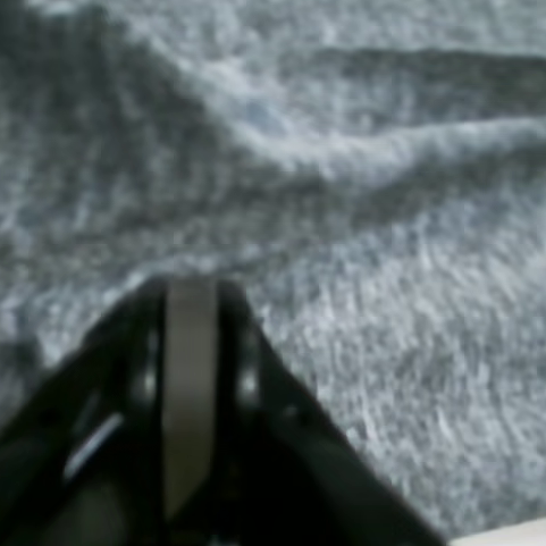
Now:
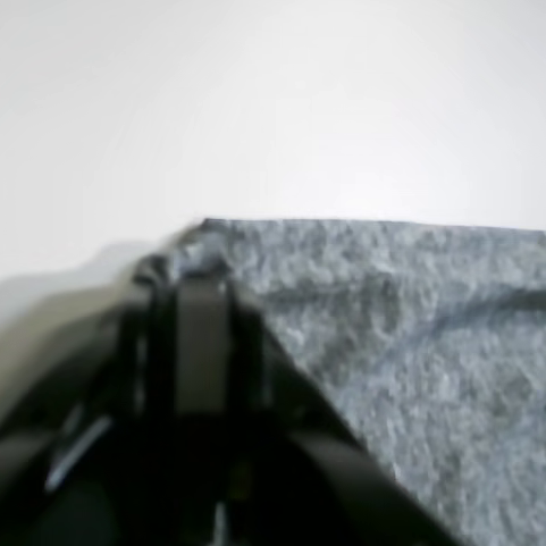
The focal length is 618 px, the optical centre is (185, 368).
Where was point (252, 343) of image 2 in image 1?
on the gripper
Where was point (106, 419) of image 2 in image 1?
on the gripper
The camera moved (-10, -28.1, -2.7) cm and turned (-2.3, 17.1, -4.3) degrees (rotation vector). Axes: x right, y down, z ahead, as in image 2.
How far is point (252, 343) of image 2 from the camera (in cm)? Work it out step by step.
Match in image 1: it moves with the camera, so can't triangulate
Estimated depth ≈ 9.7 cm
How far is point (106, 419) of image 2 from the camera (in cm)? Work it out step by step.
Match in image 1: it moves with the camera, so can't triangulate
Estimated depth ≈ 8.7 cm
